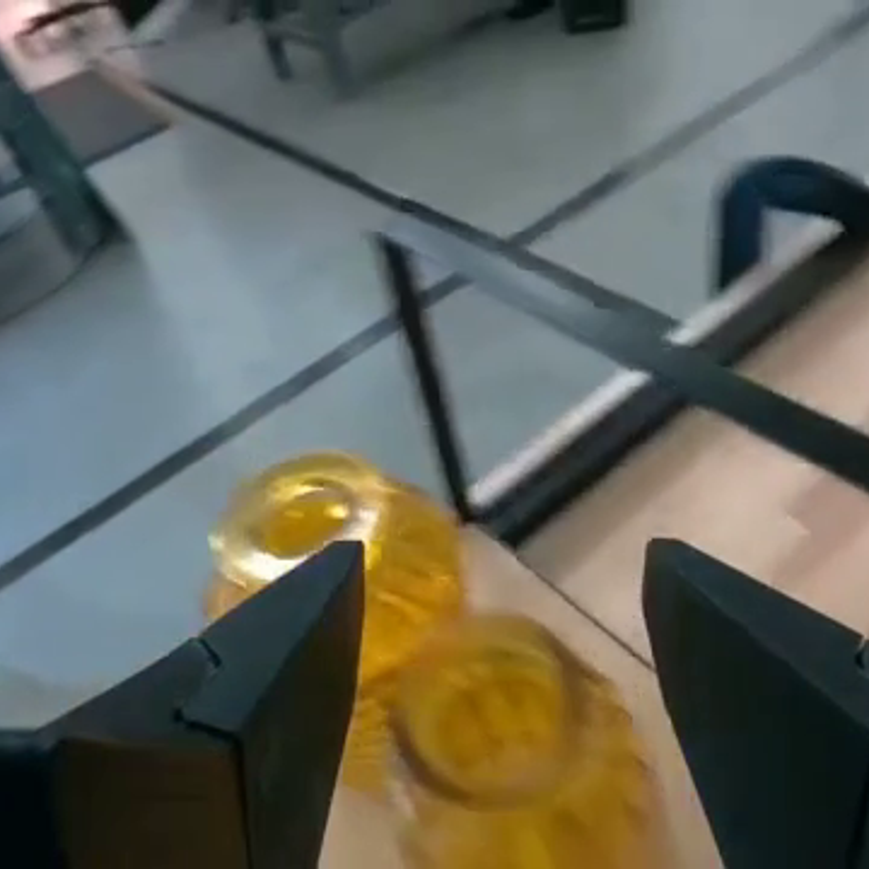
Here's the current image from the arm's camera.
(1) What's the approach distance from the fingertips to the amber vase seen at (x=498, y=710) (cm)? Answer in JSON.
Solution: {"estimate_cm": 2.7}
